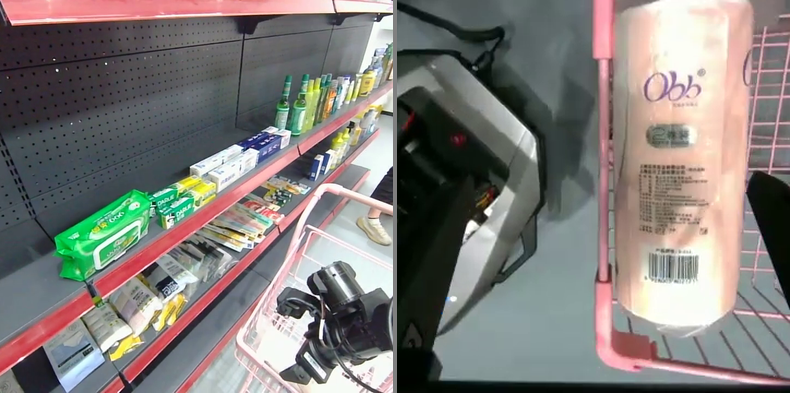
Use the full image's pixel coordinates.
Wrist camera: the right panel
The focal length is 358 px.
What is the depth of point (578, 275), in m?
1.05
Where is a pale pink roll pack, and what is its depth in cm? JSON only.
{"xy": [671, 164], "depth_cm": 19.3}
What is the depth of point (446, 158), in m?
0.76
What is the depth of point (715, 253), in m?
0.20
